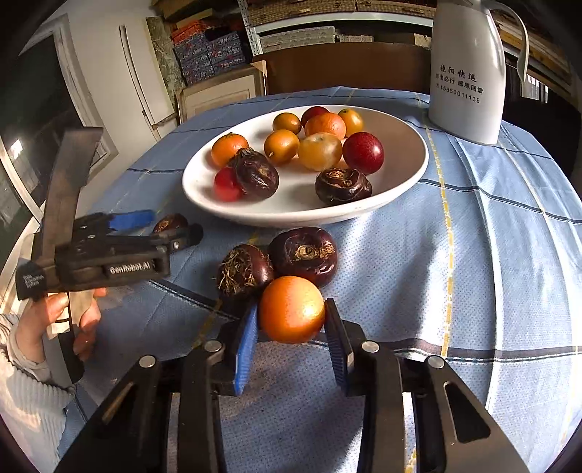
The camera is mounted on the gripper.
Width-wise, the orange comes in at 33 millimetres.
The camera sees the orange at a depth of 103 millimetres.
